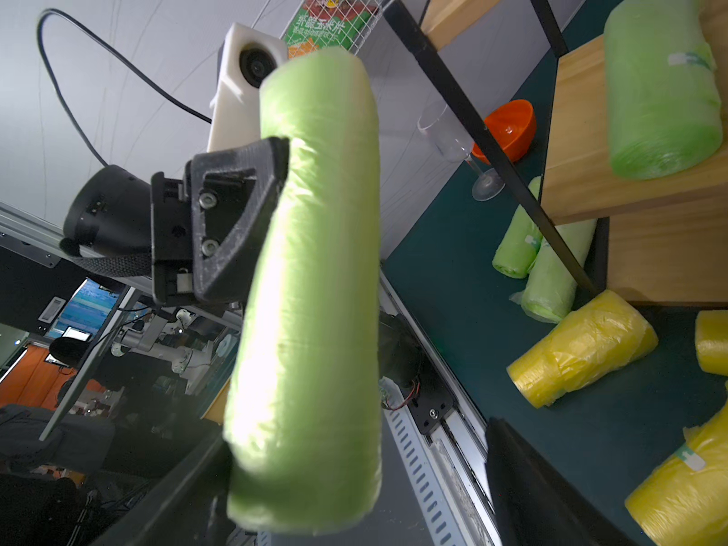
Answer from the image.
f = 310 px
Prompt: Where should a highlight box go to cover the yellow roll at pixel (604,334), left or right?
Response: right

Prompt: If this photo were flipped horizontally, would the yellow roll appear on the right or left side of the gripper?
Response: left

